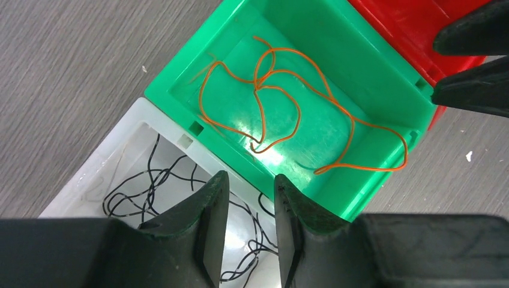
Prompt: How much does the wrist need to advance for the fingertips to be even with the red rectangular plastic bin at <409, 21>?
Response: Still 6.3 inches.

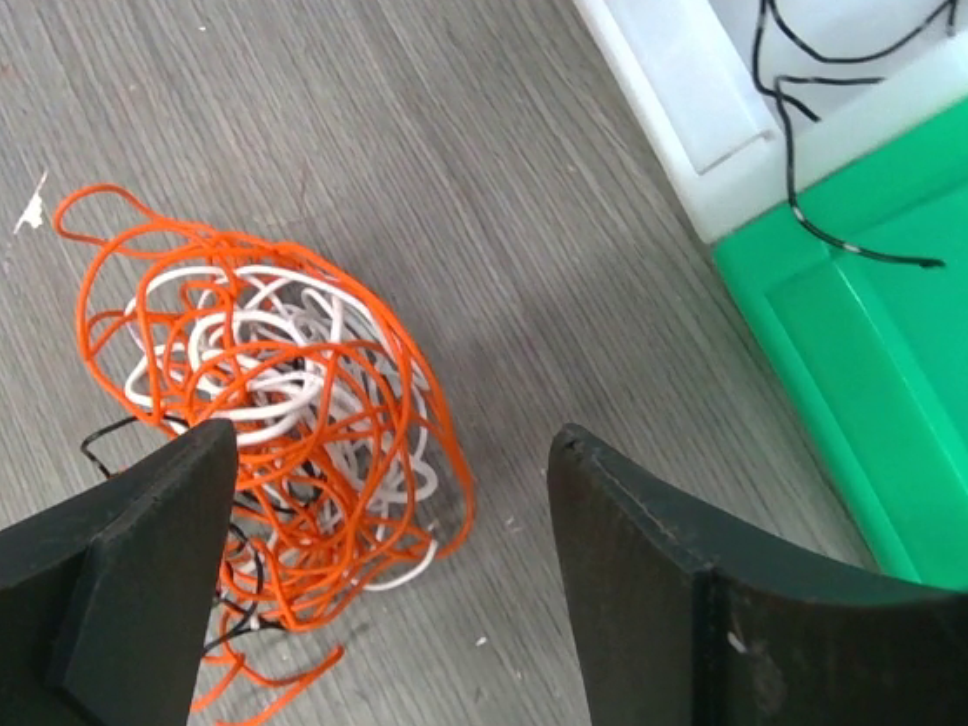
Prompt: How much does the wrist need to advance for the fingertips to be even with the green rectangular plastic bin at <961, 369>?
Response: Still 1.5 inches.

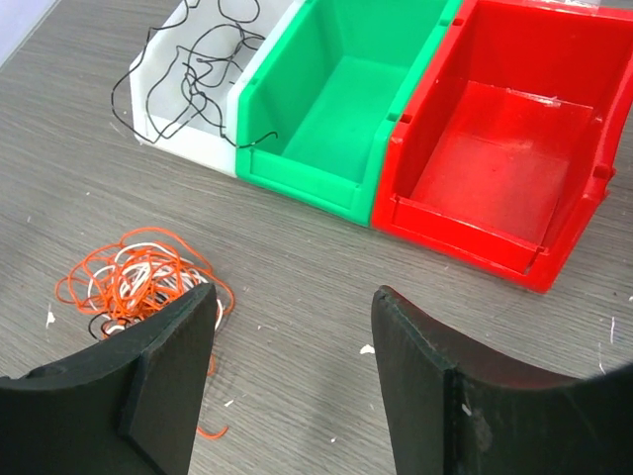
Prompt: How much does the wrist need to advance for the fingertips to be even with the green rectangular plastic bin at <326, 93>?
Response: Still 11.1 inches.

